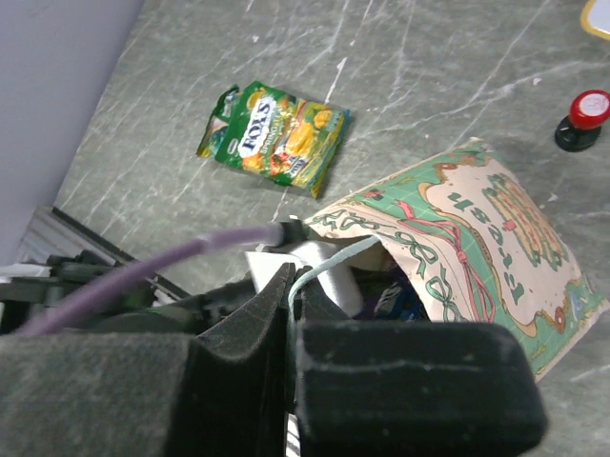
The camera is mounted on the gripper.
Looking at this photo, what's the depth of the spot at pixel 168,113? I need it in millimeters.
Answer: 688 mm
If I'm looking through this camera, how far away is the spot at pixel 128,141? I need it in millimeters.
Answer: 716 mm
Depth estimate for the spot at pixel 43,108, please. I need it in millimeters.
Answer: 726 mm
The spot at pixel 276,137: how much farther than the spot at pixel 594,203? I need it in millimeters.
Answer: 126 mm
